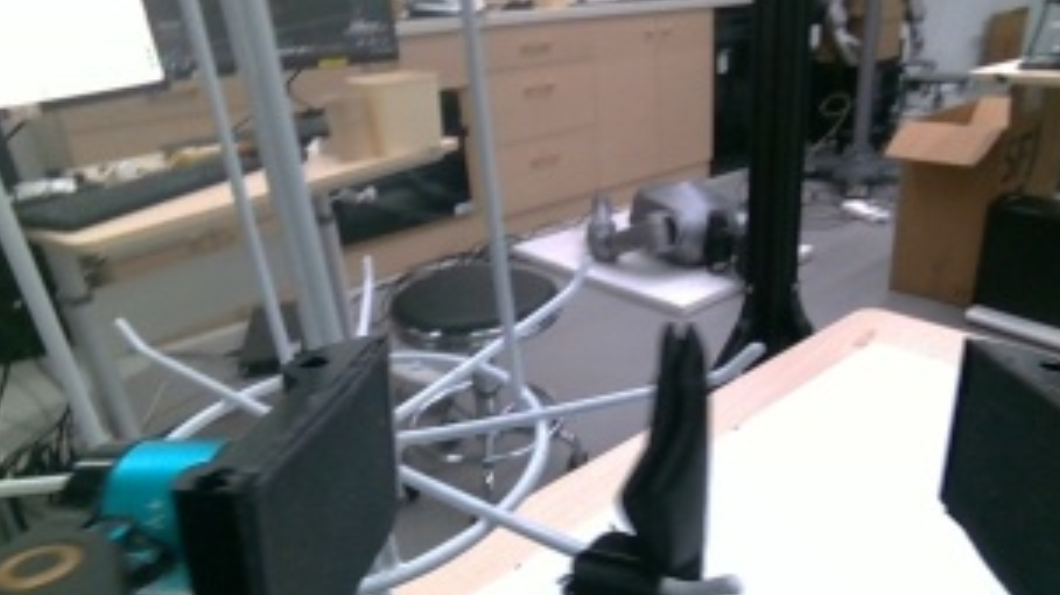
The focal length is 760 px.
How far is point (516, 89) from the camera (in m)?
2.839
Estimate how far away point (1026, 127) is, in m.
2.109
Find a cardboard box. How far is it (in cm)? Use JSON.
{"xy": [977, 152], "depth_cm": 201.1}
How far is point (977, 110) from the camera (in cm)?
226.6
